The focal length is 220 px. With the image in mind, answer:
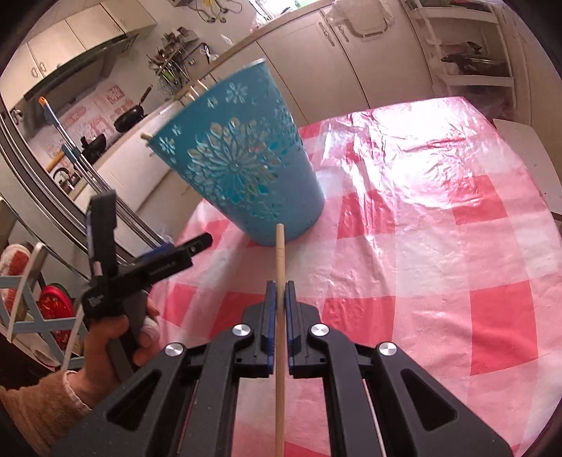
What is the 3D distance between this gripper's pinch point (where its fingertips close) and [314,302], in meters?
0.043

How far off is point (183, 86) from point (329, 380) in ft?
6.846

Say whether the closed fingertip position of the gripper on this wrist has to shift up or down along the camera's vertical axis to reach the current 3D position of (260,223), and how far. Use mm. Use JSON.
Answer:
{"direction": "up", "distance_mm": 48}

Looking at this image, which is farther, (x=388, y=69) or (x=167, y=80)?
(x=167, y=80)

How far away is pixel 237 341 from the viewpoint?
0.241ft

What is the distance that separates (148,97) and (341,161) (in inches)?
82.55

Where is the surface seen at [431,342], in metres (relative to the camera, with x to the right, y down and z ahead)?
(0.091, 0.064, 0.095)

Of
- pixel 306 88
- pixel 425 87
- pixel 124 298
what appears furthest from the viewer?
pixel 306 88

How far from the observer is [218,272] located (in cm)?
24.5

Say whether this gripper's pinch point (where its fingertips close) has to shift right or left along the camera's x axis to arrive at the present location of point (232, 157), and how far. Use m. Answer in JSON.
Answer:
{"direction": "left", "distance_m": 0.036}

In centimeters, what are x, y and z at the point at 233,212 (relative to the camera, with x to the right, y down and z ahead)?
(-4.4, -2.1, 19.4)

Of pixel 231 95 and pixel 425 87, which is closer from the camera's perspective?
pixel 231 95

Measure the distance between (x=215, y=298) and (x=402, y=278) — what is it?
18.2 centimetres

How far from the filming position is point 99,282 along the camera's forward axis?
0.430 ft

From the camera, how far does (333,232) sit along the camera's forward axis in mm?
196

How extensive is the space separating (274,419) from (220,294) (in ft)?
0.464

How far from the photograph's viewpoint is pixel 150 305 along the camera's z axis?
7.66 inches

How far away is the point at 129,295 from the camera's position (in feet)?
0.488

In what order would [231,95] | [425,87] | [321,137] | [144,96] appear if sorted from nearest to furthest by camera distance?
1. [231,95]
2. [321,137]
3. [425,87]
4. [144,96]

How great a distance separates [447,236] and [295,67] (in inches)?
43.37

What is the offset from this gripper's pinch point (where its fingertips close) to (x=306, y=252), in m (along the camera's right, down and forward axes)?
(0.022, -0.021, 0.069)

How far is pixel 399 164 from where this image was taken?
203mm

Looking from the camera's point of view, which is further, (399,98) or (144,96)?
(144,96)

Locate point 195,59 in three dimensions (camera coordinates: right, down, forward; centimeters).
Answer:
(-69.0, -141.9, 120.1)

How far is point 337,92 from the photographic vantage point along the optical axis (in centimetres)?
89.2

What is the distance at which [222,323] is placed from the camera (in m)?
0.192

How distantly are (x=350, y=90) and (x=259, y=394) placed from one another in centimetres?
116.5
